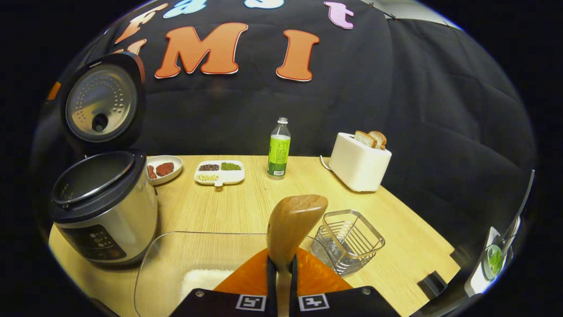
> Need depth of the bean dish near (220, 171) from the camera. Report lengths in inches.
20.7 inches.
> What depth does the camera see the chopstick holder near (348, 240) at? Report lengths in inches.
11.5 inches.
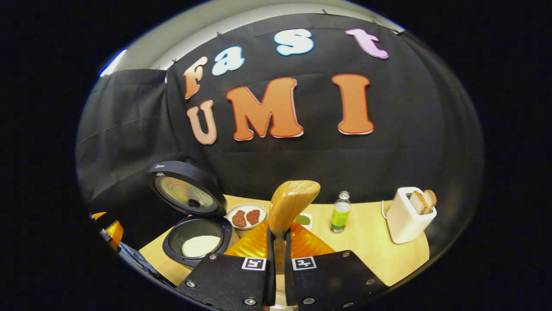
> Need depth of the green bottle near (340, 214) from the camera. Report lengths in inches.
15.1 inches.
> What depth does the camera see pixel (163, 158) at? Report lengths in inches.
29.8 inches.
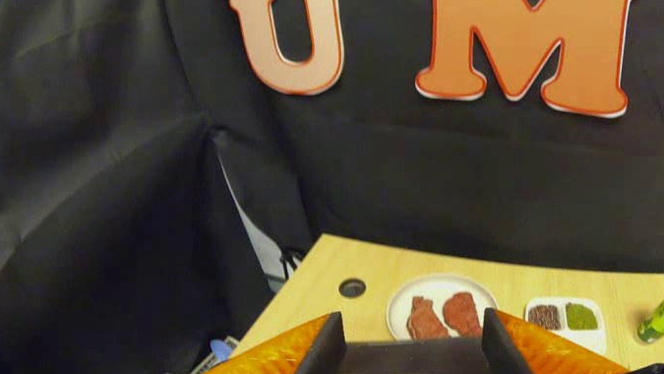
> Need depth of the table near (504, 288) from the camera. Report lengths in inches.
21.0 inches.
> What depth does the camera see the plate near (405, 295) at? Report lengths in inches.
22.6 inches.
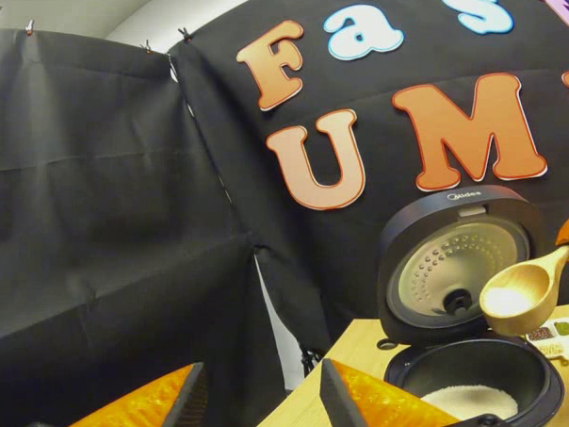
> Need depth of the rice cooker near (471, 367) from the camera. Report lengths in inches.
14.5 inches.
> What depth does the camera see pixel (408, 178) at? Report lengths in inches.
30.4 inches.
